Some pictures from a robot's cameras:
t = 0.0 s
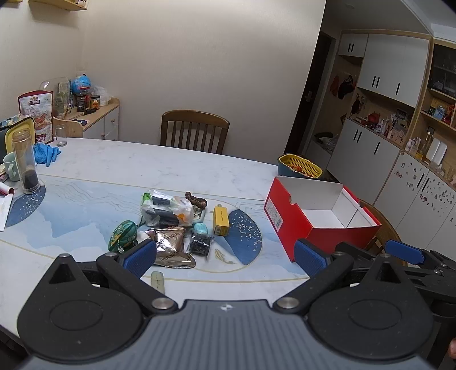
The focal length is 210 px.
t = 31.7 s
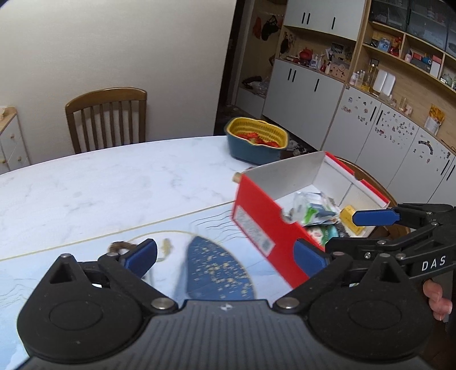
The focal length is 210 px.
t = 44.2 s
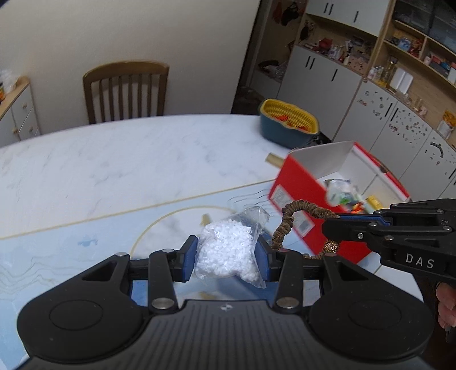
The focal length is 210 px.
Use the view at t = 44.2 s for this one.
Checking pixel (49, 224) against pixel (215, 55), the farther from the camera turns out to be pixel (215, 55).
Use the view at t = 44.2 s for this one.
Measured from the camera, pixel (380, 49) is 1273 mm away.
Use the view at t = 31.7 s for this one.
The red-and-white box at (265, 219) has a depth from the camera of 333 mm.
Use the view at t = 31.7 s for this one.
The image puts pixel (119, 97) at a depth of 953 mm.
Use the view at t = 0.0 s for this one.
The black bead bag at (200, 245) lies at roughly 426 mm from the camera.
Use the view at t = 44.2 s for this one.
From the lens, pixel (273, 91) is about 2638 mm away.
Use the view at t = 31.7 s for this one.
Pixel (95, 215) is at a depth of 362 mm.
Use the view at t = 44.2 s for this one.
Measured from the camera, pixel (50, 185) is 319 mm away.
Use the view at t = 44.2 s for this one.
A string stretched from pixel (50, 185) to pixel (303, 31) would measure 2869 mm.
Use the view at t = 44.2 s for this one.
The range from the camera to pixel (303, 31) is 1964 mm.
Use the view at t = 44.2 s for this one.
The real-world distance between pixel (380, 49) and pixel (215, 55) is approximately 1624 mm.
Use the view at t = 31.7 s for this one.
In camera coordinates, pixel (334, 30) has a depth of 1474 mm.
